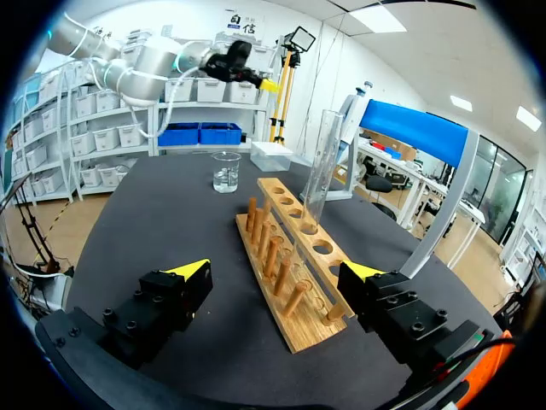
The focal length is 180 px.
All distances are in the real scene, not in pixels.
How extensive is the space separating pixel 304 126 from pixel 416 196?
1841 mm

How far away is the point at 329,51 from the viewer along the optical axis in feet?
6.62

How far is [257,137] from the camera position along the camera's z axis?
2069 millimetres

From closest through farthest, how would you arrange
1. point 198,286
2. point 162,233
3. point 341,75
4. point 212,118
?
point 198,286 < point 162,233 < point 212,118 < point 341,75

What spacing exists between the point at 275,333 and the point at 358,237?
0.25 m

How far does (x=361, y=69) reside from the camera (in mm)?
2357

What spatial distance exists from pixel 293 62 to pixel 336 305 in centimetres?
210.5

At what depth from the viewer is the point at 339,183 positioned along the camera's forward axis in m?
0.58

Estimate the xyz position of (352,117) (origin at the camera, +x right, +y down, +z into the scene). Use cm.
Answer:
(14.5, -15.6, 29.6)

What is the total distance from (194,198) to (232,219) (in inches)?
4.47

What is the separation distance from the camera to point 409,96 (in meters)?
3.11

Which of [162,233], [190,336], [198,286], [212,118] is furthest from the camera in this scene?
[212,118]

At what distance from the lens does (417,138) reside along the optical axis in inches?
8.19

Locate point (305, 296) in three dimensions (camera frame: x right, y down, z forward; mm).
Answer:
(35, 116, 192)

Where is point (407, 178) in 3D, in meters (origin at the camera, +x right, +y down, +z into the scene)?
(2.798, -0.440, 3.101)

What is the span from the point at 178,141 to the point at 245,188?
142.0cm

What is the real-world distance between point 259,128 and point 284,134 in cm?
46.9

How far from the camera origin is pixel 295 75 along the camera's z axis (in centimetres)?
207.5

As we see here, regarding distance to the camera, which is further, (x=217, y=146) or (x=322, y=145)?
(x=217, y=146)

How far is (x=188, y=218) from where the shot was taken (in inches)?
12.04

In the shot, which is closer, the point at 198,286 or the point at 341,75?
the point at 198,286

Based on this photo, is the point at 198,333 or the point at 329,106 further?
the point at 329,106

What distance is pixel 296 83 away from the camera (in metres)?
2.15
